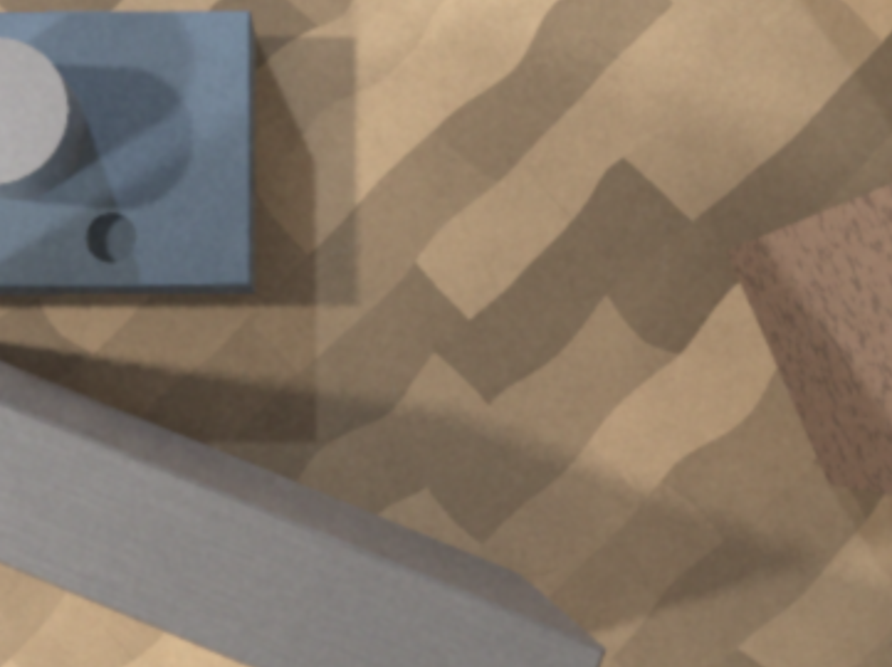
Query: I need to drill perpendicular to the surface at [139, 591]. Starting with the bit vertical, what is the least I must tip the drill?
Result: 0°.
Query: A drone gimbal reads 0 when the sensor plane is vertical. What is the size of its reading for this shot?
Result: 85°.
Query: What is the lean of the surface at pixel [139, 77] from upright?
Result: 90°.
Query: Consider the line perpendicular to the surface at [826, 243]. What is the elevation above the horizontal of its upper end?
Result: 0°.
